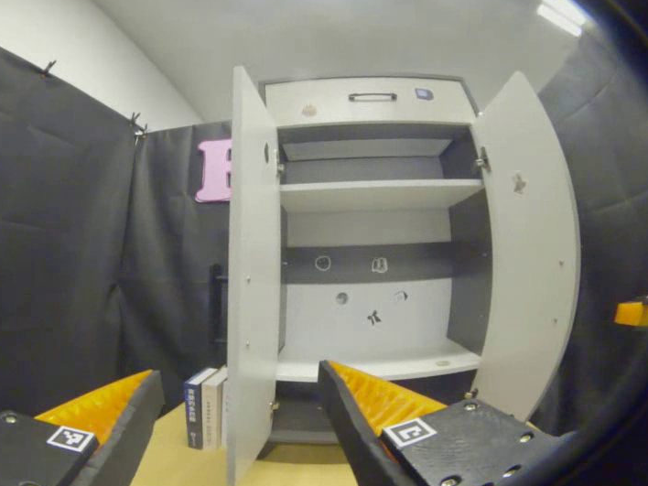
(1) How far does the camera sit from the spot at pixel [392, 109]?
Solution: The depth is 645 mm.
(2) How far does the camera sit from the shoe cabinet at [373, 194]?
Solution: The depth is 677 mm.
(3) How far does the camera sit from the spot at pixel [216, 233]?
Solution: The depth is 1039 mm.
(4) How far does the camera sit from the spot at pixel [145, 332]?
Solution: The depth is 942 mm.
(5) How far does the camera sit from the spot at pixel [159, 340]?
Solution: The depth is 944 mm.
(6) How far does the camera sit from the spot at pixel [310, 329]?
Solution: The depth is 787 mm.
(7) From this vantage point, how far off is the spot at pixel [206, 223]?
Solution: 1048 mm.
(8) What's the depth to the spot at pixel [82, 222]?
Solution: Its depth is about 951 mm.
